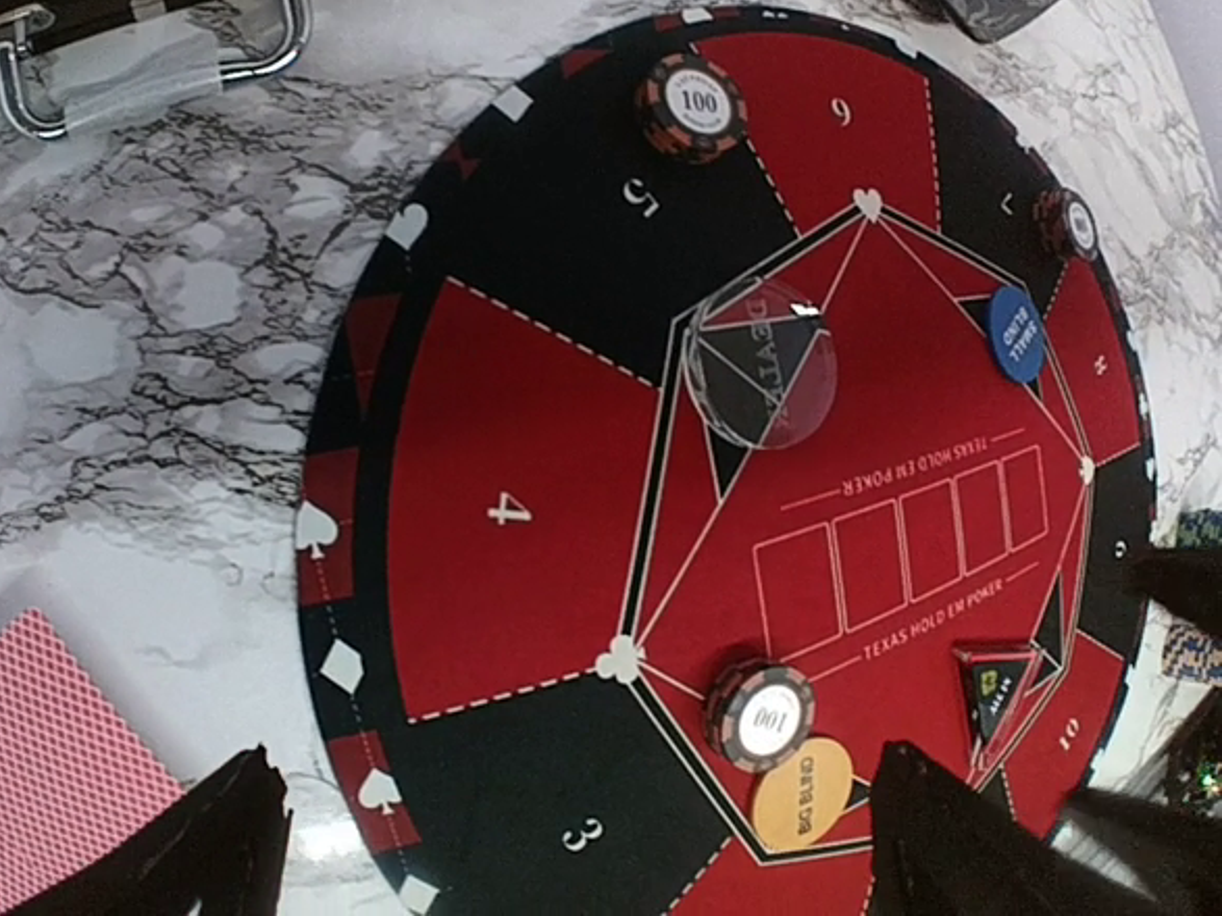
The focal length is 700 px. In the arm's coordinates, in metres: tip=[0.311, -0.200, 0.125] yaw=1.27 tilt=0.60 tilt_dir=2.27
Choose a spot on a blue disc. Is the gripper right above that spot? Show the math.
Blue disc: at (1016, 334)
Where the gripper would land: (442, 633)
Gap right in the image ≈ 0.271 m
Gap up in the image ≈ 0.108 m
Image right, in the arm's axes = (cos(yaw), sin(yaw)) = (cos(1.27), sin(1.27)) = (0.296, 0.955)
Image up, in the arm's axes = (-sin(yaw), cos(yaw)) = (-0.955, 0.296)
Move = gap right × image right + gap up × image up = 0.271 × (0.296, 0.955) + 0.108 × (-0.955, 0.296) = (-0.023, 0.291) m
Goal = tip + move = (0.311, -0.200) + (-0.023, 0.291) = (0.288, 0.091) m
Length of the move = √((-0.023)² + 0.291²) = 0.292 m
Lined up (within 0.02 m)? 0.292 ≥ 0.02, so no
